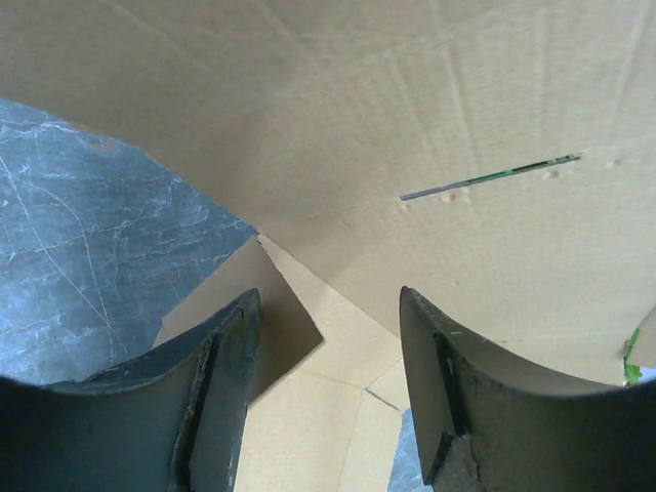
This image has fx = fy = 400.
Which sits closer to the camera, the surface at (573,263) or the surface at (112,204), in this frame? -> The surface at (573,263)
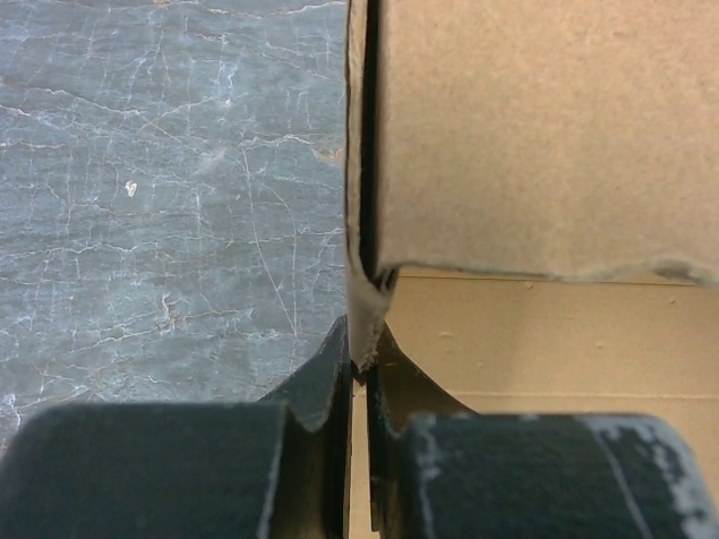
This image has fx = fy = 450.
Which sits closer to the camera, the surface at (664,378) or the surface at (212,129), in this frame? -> The surface at (664,378)
